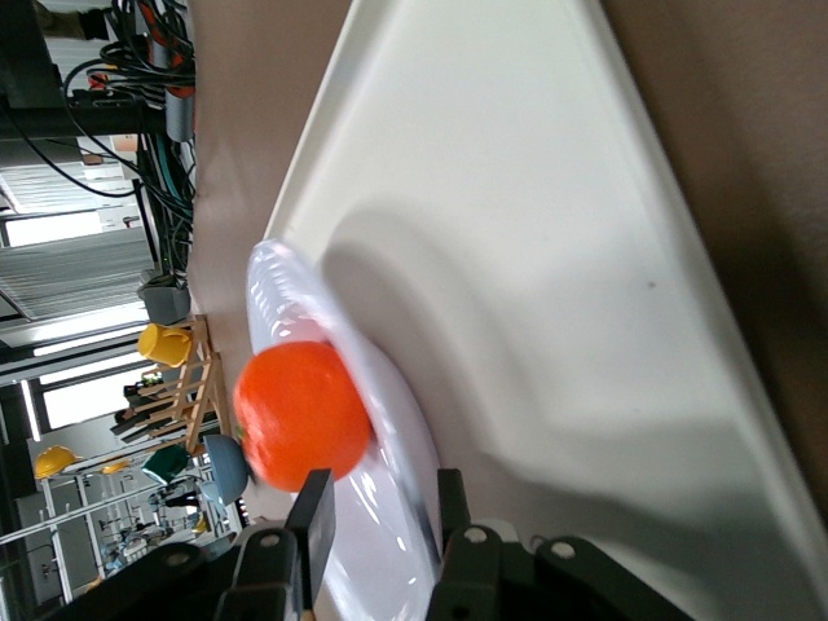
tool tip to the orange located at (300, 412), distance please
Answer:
approximately 5.0 cm
